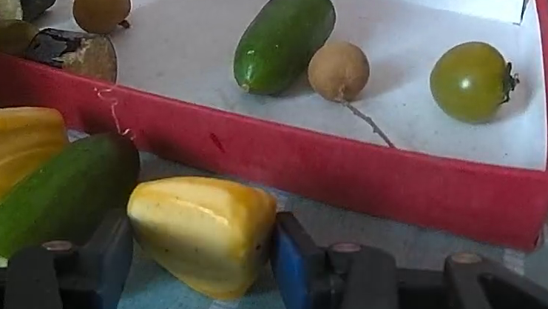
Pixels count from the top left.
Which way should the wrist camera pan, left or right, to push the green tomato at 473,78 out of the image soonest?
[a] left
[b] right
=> a
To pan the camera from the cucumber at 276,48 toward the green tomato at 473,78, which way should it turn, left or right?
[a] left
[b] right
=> b
